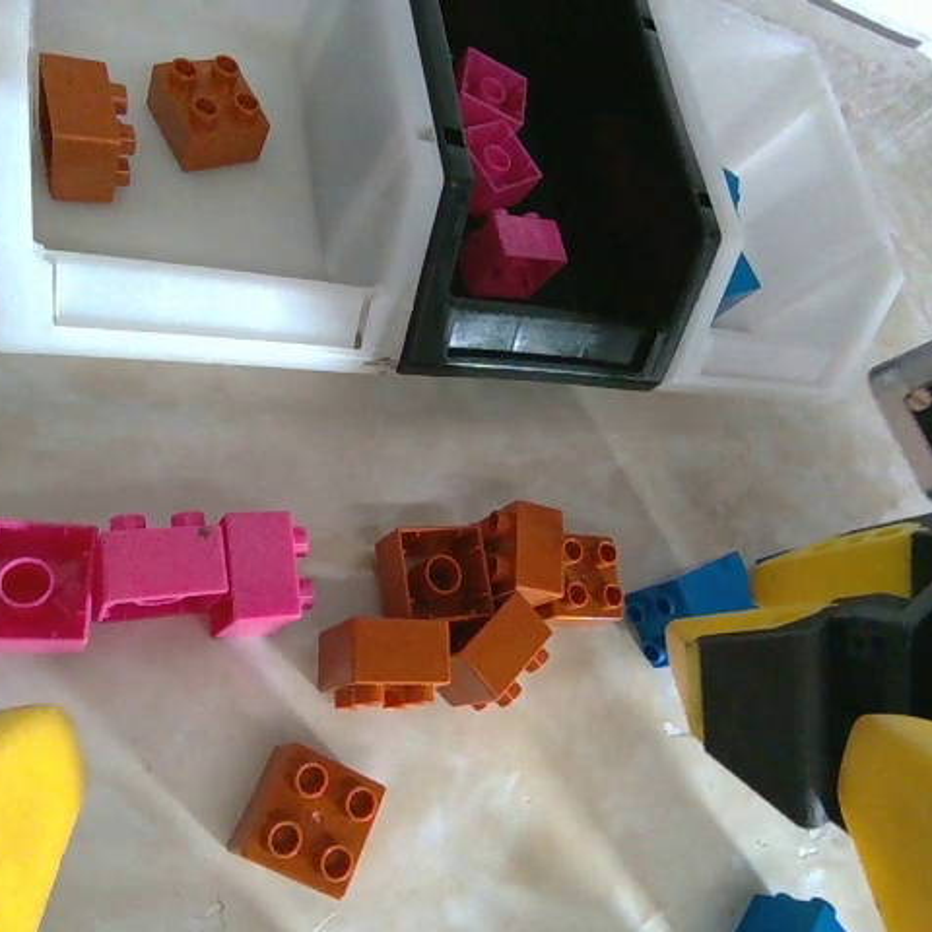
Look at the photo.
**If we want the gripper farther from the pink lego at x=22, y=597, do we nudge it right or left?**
right

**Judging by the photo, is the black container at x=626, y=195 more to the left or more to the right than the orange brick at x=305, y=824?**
right

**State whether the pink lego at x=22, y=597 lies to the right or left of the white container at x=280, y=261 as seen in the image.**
left

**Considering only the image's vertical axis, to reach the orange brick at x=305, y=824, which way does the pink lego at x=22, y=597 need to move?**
down

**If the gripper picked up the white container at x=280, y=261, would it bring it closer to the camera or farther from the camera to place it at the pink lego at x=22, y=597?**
closer

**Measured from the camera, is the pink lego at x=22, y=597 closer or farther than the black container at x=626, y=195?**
closer

